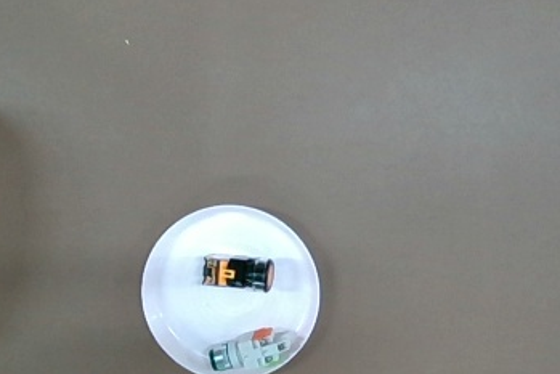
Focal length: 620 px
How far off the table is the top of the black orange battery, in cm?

4

